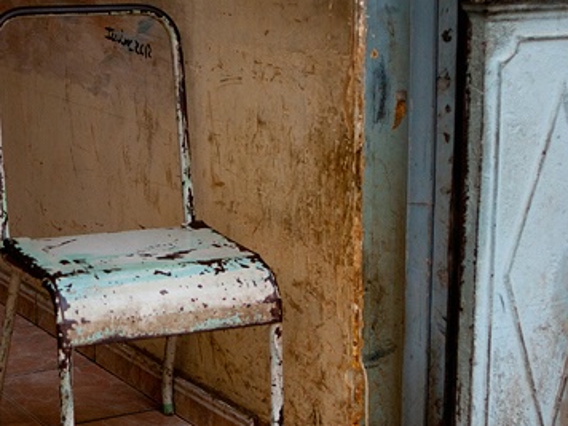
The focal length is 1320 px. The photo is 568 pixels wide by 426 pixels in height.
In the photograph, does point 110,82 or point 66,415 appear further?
point 110,82

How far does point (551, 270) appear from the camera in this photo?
2.50 m

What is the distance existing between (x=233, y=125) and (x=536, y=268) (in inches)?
33.8

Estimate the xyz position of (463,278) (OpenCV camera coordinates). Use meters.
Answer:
(0.33, 0.12, 2.47)

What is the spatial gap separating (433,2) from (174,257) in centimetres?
73

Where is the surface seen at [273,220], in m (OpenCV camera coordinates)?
(-0.02, 0.02, 2.94)

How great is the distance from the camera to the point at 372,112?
261 centimetres

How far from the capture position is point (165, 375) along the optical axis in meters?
3.34

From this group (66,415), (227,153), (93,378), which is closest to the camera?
(66,415)

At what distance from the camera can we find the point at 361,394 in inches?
108

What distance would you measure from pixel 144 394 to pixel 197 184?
0.64 m

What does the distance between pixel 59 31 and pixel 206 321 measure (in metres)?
1.54

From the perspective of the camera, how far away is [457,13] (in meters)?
2.55

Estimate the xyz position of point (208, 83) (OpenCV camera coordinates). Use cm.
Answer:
(-18, -31, 311)

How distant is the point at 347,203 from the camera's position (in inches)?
105

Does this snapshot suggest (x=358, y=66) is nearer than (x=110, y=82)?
Yes

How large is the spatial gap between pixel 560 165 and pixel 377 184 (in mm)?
378

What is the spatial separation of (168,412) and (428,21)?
1298mm

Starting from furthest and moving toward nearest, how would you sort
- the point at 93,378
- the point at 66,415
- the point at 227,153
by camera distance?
the point at 93,378
the point at 227,153
the point at 66,415

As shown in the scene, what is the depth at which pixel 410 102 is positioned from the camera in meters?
2.65

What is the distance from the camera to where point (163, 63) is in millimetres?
3329

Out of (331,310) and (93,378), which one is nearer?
(331,310)

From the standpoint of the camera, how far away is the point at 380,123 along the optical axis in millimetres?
2628
